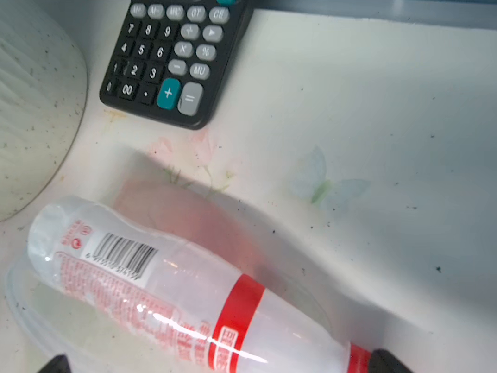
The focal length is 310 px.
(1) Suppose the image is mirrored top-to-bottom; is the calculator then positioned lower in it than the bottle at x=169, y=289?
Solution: Yes
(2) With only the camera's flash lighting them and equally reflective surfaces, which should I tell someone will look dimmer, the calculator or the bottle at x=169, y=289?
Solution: The calculator
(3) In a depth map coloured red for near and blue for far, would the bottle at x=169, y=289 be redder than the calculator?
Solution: Yes
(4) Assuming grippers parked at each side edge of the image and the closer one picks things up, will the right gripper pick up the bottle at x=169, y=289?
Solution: No
